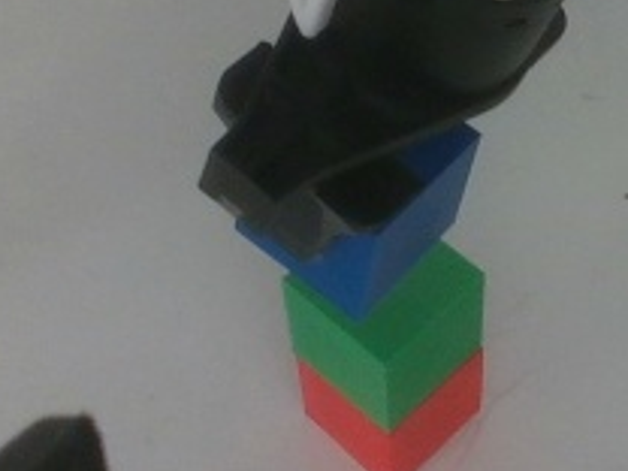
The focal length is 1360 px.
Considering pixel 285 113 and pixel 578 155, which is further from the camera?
pixel 578 155

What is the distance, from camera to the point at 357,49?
1.031ft

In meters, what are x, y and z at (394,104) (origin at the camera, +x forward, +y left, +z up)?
(0.322, -0.019, 0.031)

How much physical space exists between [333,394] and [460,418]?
59mm

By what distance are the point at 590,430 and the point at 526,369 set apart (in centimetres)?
3.8

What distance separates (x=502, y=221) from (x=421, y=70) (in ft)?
1.006

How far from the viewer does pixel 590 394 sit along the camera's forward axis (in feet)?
1.827

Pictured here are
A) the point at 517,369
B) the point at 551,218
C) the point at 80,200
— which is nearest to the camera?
the point at 517,369

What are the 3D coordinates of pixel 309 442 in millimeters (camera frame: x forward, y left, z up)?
(561, 1, -83)

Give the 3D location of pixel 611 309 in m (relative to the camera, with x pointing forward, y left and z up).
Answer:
(0.579, -0.127, -0.032)

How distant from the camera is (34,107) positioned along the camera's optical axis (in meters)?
0.686

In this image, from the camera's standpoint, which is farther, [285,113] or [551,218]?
[551,218]

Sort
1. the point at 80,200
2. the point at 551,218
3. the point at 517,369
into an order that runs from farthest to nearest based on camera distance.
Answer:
the point at 80,200, the point at 551,218, the point at 517,369

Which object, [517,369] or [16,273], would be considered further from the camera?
[16,273]

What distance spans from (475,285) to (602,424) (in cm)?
11.7

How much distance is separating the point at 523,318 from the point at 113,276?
18.2 cm

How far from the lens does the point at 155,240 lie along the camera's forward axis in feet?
2.071

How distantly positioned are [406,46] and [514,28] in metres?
0.025

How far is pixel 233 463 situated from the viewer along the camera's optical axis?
56.1 centimetres

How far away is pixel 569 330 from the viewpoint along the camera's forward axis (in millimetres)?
575

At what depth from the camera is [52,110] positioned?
0.684 m

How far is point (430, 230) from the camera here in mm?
423

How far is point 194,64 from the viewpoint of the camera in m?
0.691
